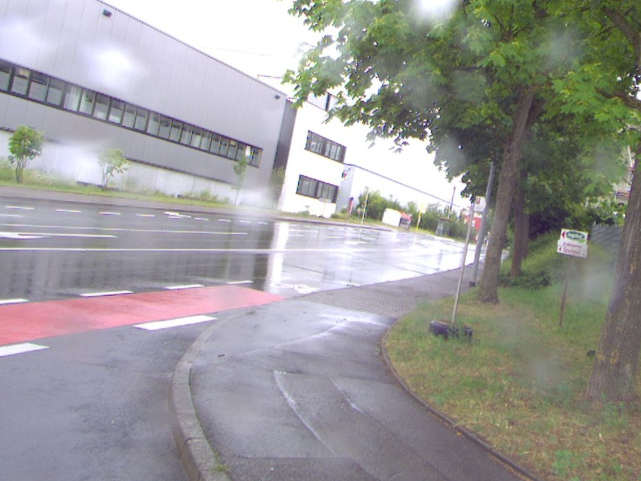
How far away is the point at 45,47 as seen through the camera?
35015 millimetres

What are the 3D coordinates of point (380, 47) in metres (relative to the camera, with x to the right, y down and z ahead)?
(0.53, -1.60, 5.86)

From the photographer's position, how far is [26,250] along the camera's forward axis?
43.0ft

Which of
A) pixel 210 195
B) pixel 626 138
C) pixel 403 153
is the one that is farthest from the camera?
pixel 210 195

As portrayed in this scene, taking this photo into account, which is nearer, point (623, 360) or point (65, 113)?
point (623, 360)

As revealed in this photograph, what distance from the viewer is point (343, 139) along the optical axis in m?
64.6

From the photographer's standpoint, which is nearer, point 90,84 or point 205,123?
point 90,84

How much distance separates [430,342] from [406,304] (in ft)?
16.6

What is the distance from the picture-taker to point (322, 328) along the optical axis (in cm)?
920

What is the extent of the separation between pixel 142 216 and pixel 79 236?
9767 mm

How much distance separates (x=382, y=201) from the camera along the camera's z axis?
3088 inches

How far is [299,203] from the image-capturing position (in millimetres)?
59807

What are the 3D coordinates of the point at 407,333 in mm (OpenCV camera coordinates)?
(1189, 1211, 9257)

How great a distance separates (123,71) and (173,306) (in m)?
31.9

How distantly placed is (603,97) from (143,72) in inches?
1511

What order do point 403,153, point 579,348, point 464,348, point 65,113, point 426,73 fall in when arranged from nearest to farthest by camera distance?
point 426,73, point 403,153, point 464,348, point 579,348, point 65,113

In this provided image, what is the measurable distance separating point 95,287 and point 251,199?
37.4m

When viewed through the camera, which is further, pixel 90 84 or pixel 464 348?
pixel 90 84

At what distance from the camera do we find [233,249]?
20.5m

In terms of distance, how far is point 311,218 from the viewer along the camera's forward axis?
5167 cm

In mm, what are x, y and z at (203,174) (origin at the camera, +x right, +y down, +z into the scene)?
(-7546, -4215, 46869)

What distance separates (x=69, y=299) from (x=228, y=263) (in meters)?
7.56

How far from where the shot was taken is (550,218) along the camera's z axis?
38752 mm
